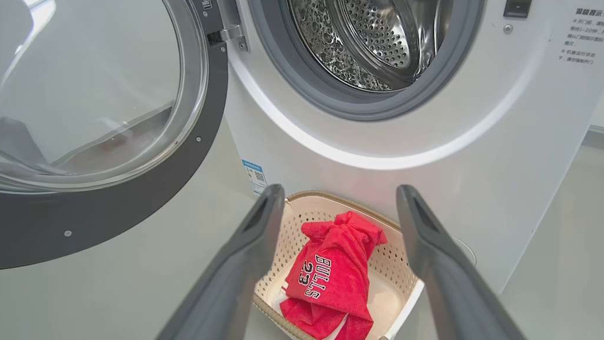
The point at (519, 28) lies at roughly 0.26 m from the camera.
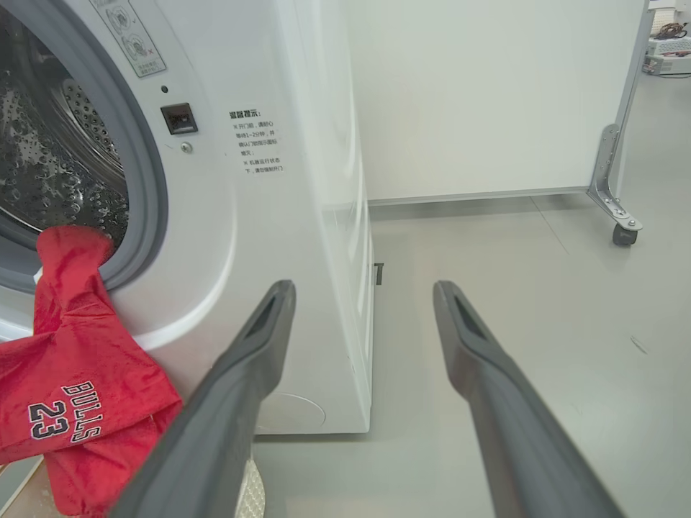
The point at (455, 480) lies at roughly 0.43 m from the camera.
